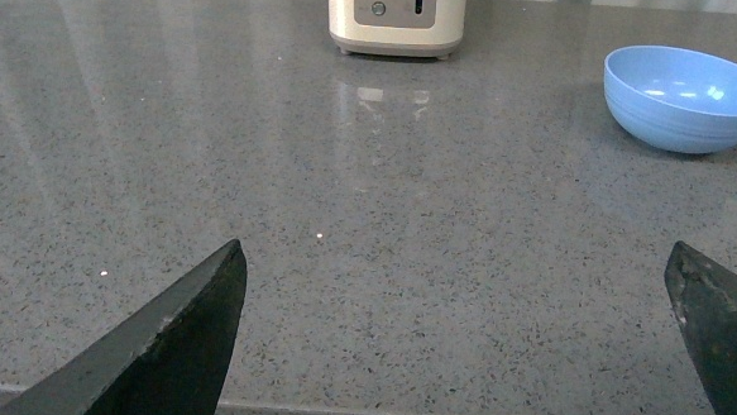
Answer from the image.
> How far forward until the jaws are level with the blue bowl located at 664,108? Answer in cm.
25.6 centimetres.
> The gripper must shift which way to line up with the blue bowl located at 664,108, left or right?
Right.
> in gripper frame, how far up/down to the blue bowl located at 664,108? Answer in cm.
8.6 centimetres down.
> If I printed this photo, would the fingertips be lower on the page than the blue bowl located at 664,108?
Yes.
